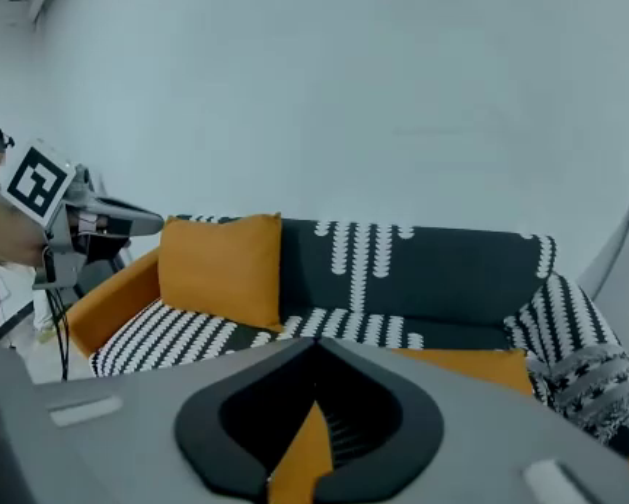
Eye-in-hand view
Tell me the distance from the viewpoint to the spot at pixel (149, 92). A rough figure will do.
approx. 70 cm
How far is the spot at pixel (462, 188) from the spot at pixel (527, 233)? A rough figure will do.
approx. 30 cm
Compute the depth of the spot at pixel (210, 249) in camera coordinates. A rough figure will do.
approx. 68 cm
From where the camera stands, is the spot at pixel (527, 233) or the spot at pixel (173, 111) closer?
the spot at pixel (527, 233)
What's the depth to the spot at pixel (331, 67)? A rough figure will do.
approx. 51 cm
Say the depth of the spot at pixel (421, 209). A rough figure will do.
approx. 64 cm
